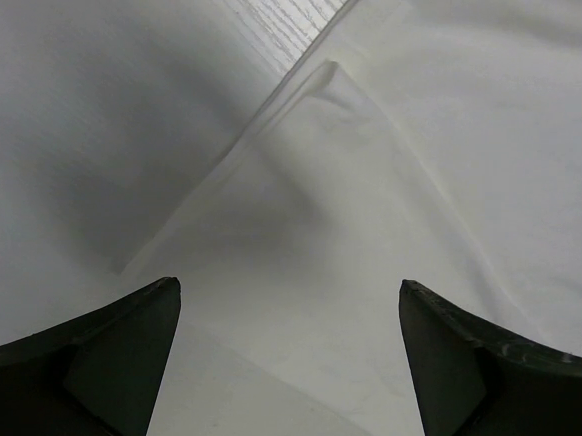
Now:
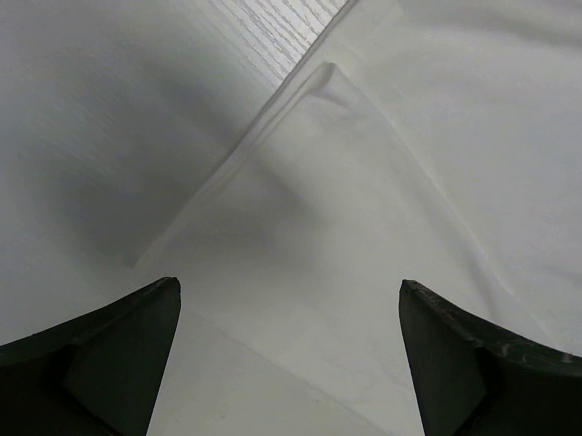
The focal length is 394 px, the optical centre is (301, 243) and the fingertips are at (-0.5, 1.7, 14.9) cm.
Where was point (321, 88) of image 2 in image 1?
[322, 88]
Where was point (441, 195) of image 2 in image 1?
[446, 202]
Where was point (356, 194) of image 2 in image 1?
[358, 200]
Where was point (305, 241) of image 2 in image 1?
[304, 247]
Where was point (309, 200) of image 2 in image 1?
[308, 205]
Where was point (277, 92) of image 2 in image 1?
[274, 92]
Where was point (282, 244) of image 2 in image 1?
[281, 249]
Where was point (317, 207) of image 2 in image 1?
[317, 210]
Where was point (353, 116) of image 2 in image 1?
[356, 119]
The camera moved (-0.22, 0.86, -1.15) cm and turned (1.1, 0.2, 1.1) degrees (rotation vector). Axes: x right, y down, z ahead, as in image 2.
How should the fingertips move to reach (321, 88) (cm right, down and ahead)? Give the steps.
Same point in image 1: (322, 88)
Lens distortion: small
Corrected for the turn = (322, 88) rotated by (-1.1, -0.2, -1.1) degrees = (318, 96)
Disparity in y = 96 - 88 = 8 px, too small to triangulate
Depth ≈ 20.1 cm
Right of the camera = (x - centre x) · depth / focal length = (321 - 301) · 20.1 / 394 = 1.0 cm
Down from the camera = (y - centre y) · depth / focal length = (88 - 243) · 20.1 / 394 = -7.9 cm
From the fingertips = (right, down, depth) - fingertips = (1.0, -7.9, 20.1) - (-0.5, 1.7, 14.9) = (1.5, -9.6, 5.2) cm
Between the fingers? no
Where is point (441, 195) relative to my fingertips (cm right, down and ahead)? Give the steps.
Same point in image 1: (446, 202)
Lens distortion: small
Corrected for the turn = (446, 202) rotated by (-1.1, -0.2, -1.1) degrees = (443, 207)
Disparity in y = 207 - 195 = 12 px
Pixels from centre = 207 - 243 = -36 px
Depth = (focal length · move down - pixels from centre · move ahead) / disparity = (394 · 0.86 - (-36) · (-1.15)) / 12 = (338.84 - 41.4) / 12 = 297.44 / 12 = 24.8 cm
Right of the camera = (x - centre x) · depth / focal length = (441 - 301) · 24.8 / 394 = 8.8 cm
Down from the camera = (y - centre y) · depth / focal length = (195 - 243) · 24.8 / 394 = -3.0 cm
From the fingertips = (right, down, depth) - fingertips = (8.8, -3.0, 24.8) - (-0.5, 1.7, 14.9) = (9.3, -4.7, 9.9) cm
Between the fingers? no
